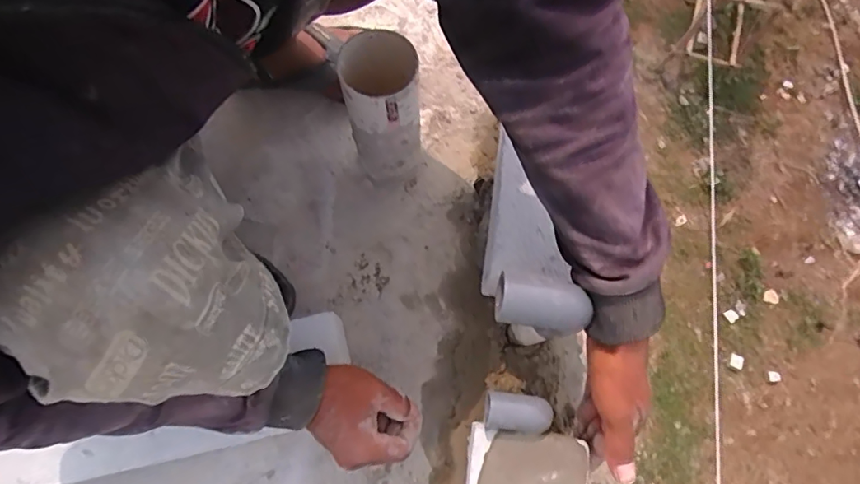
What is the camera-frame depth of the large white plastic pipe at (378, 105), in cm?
56.2
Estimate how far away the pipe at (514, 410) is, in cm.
42.7
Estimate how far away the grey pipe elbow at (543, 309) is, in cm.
40.2
